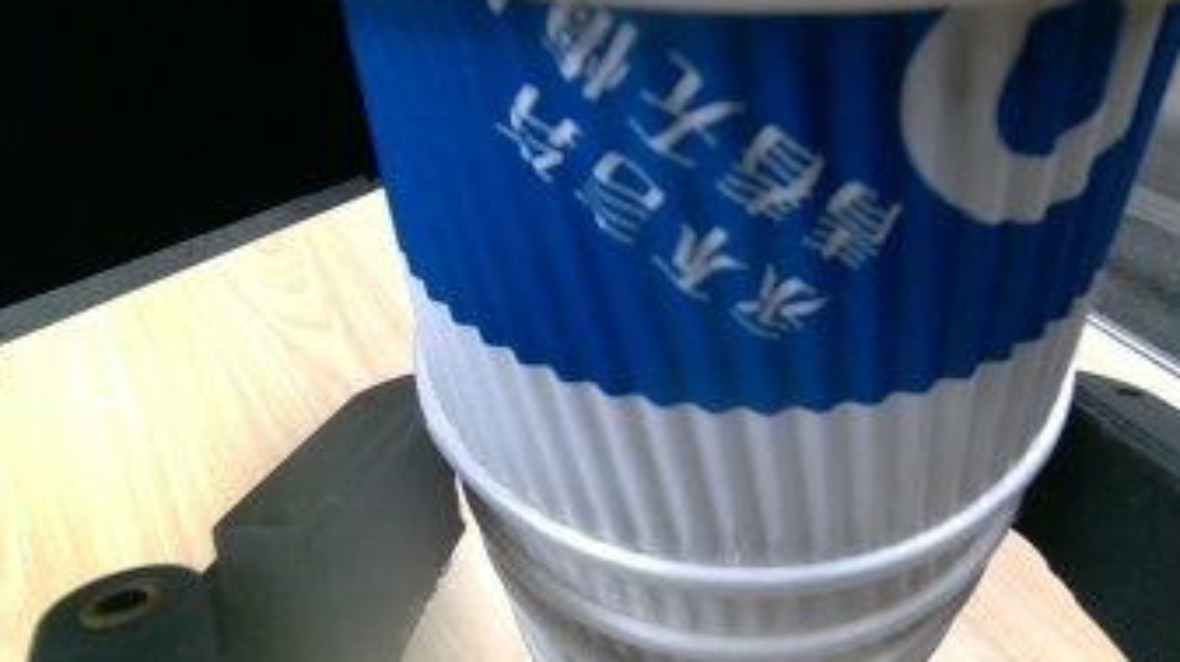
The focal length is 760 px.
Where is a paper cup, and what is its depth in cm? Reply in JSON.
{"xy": [758, 218], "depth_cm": 4.5}
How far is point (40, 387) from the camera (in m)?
0.43
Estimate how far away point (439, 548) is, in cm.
8.5
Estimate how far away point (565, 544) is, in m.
0.07
